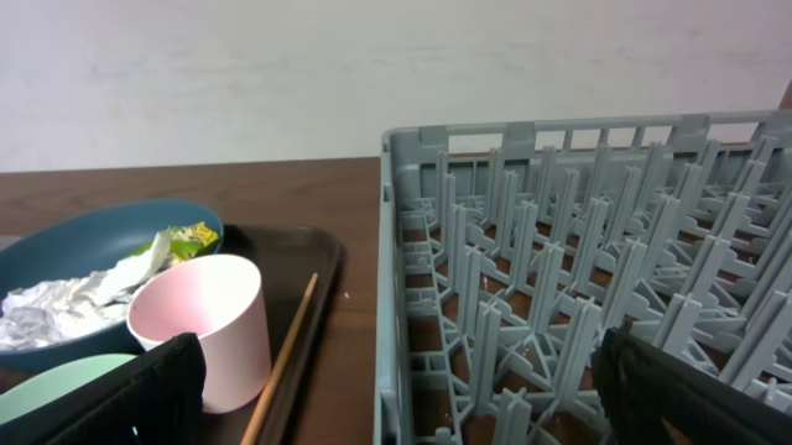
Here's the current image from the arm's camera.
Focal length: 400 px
(1) Coming at the pinkish-white cup from the side nearest the gripper: is that from the left or right in the image?
Solution: right
(2) If the dark-blue bowl-plate at [78, 247] were pushed directly away from the centre of the photo, which way would it move in the image, left or right?
Solution: left
(3) Which way must the camera pan, left or right, for the pinkish-white cup to arrive at the middle of the frame?
Solution: left
